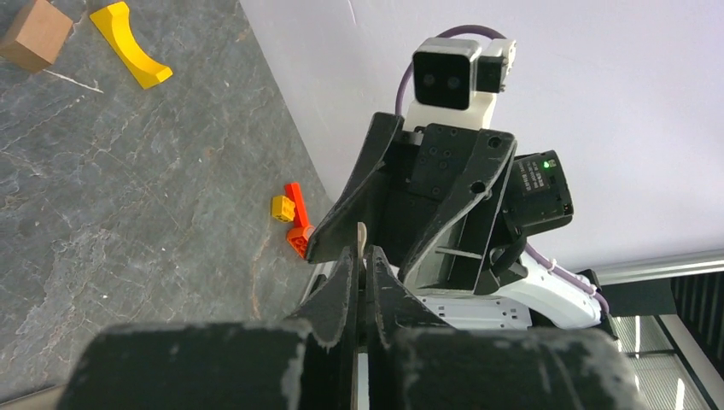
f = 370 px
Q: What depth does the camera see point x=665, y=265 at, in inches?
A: 29.4 in
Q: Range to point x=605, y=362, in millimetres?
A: 32 mm
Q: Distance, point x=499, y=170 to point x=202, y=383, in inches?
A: 8.1 in
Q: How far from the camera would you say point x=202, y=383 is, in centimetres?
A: 3.1 cm
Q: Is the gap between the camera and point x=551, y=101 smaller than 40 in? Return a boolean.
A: true
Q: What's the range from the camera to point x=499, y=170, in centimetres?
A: 21.2 cm
